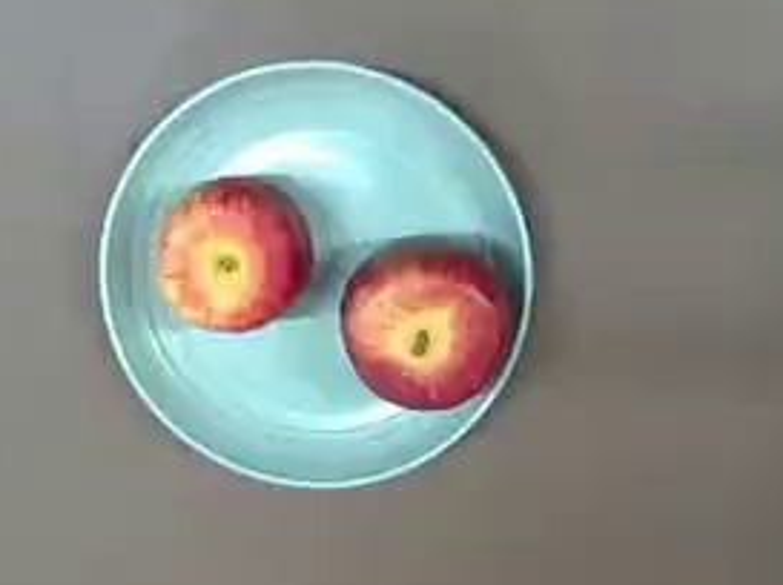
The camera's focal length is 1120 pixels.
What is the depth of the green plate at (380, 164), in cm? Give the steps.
Real size ≈ 20.2 cm
Opposite edges: (98, 273), (532, 273)
Size in the image = 532 - 98 = 434 px
Depth = focal length × real size / size in the image = 1120 × 20.2 / 434 = 52.1 cm
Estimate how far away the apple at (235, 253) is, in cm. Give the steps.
Real size ≈ 6.5 cm
Opposite edges: (235, 179), (235, 331)
Size in the image = 331 - 179 = 152 px
Depth = focal length × real size / size in the image = 1120 × 6.5 / 152 = 47.9 cm
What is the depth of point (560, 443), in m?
0.552
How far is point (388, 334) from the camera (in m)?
0.471
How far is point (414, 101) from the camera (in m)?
0.504
